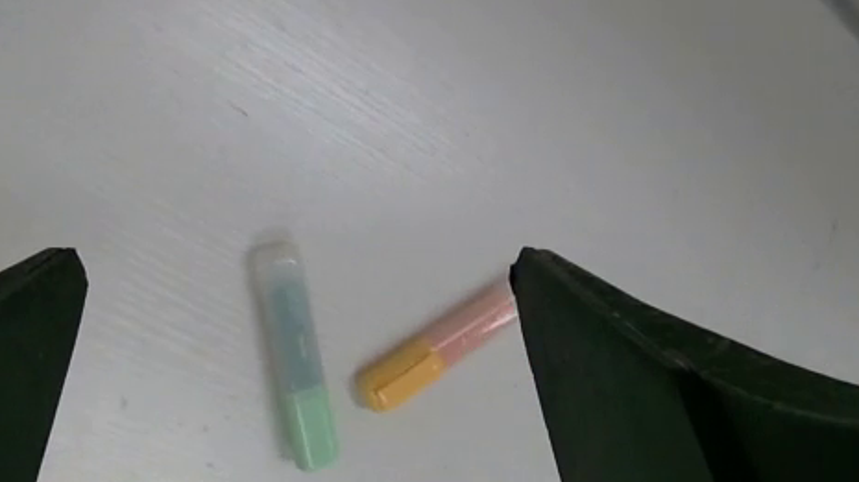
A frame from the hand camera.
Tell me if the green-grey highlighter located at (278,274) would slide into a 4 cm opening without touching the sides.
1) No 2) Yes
2
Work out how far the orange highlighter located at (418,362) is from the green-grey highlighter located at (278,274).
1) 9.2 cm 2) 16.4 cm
1
